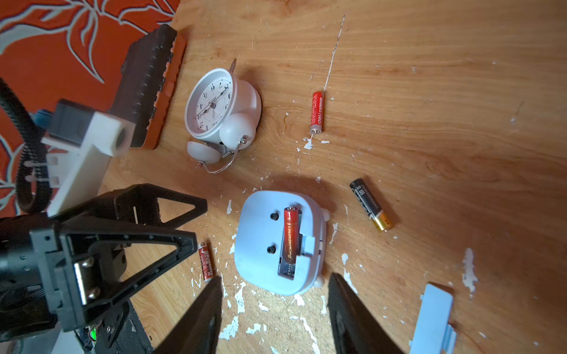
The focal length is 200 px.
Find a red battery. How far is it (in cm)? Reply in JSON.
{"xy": [317, 96], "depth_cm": 24.0}
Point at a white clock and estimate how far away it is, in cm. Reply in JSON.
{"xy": [223, 108], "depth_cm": 27.9}
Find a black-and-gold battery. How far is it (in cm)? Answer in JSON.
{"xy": [359, 187], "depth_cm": 18.9}
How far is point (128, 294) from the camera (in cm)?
13.6
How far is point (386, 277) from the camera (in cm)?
17.4
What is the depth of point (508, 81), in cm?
16.3
